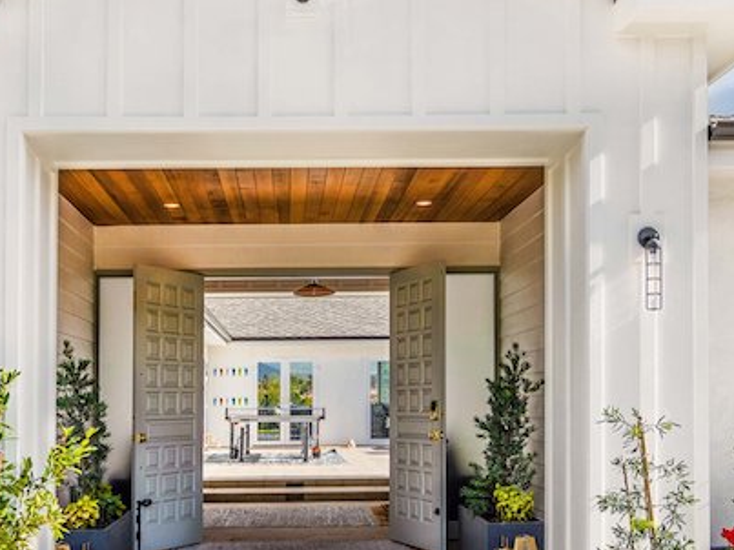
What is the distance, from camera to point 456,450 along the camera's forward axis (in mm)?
9837

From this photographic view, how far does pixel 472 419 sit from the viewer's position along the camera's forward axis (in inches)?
389

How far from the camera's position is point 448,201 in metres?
8.84

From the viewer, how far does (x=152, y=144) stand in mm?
5757

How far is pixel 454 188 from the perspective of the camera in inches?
323

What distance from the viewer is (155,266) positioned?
31.7 feet

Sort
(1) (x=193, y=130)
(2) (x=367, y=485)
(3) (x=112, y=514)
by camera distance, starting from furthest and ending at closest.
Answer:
1. (2) (x=367, y=485)
2. (3) (x=112, y=514)
3. (1) (x=193, y=130)

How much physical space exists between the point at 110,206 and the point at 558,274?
438 cm

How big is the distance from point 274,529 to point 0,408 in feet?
21.2

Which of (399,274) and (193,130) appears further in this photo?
(399,274)

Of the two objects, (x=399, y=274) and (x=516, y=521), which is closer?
(x=516, y=521)

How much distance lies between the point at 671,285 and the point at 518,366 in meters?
3.21

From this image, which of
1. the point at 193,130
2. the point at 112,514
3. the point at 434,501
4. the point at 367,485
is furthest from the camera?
the point at 367,485

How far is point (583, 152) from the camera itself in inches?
228

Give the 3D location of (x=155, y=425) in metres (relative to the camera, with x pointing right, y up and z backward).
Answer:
(-2.14, -1.52, -9.14)

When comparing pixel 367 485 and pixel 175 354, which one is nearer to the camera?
pixel 175 354

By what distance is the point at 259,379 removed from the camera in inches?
1054

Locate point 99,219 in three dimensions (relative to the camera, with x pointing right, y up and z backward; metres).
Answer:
(-2.71, 0.55, -9.23)

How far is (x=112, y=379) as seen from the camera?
9.52m

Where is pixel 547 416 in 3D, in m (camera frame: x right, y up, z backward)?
(1.19, -0.96, -6.35)

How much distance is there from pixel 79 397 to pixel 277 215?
2730 mm

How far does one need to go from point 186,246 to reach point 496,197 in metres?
3.38

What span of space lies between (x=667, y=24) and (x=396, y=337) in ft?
17.2
